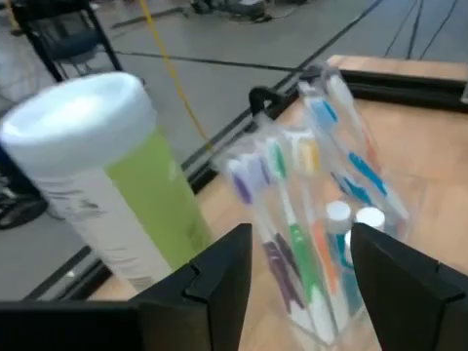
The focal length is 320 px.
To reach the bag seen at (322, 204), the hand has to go right.
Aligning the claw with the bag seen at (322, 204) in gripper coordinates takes 3 centimetres to the right and 4 centimetres down.
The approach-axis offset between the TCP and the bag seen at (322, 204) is 12 centimetres.
